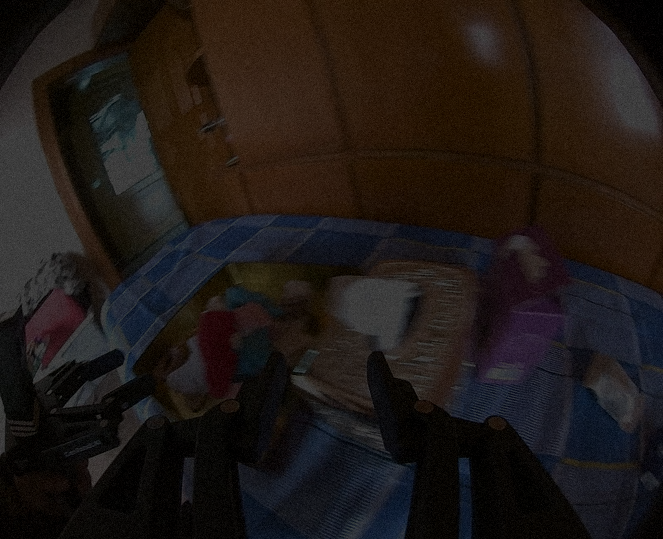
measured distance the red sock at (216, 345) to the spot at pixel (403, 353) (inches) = 7.8
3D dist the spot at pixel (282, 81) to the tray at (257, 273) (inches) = 17.4
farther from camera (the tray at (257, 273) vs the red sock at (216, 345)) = tray
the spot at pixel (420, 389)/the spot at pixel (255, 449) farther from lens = spot at pixel (420, 389)
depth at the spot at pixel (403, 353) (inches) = 6.7
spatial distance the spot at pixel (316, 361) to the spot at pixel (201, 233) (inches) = 30.6
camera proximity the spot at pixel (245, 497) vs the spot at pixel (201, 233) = spot at pixel (245, 497)
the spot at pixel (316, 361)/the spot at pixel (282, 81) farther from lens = spot at pixel (282, 81)
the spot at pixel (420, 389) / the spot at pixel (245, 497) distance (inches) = 8.2
